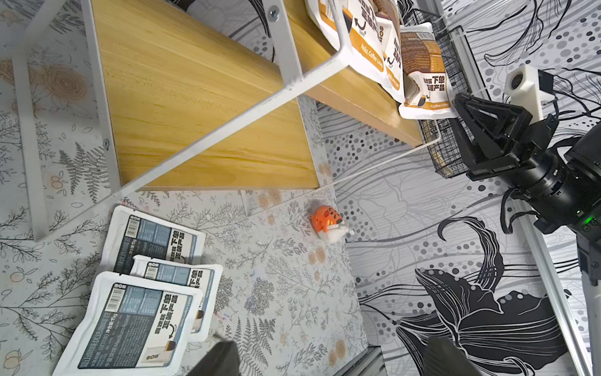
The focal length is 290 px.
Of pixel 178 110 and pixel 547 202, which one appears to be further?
pixel 547 202

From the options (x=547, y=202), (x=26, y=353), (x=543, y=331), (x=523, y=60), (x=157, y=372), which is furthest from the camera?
(x=523, y=60)

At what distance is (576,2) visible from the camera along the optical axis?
61.9 cm

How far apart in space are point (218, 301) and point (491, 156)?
424 millimetres

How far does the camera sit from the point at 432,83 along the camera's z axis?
0.32 metres

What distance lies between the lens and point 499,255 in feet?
2.15

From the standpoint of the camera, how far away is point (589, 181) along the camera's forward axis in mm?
305

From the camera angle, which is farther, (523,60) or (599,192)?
(523,60)

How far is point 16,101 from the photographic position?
34.2 centimetres

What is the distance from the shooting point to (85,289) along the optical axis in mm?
338

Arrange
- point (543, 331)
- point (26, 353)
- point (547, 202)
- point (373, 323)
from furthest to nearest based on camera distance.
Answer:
point (373, 323) → point (543, 331) → point (547, 202) → point (26, 353)

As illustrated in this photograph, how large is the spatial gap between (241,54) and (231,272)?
12.50 inches

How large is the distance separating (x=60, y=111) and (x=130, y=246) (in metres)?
0.17

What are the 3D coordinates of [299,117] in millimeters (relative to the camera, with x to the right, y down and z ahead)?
(1, -110, 487)

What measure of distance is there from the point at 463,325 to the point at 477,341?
0.139 ft

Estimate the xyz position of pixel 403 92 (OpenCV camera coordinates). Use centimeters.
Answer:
(11.0, -9.4, 29.4)

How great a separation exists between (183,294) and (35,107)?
26.2 cm

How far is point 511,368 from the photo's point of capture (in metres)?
0.62

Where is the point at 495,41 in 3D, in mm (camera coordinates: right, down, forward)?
(514, -360, 710)

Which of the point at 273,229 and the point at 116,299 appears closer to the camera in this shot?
the point at 116,299

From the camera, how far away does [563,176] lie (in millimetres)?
308

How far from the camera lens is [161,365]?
36.6 cm

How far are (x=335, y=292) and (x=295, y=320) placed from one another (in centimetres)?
16.9
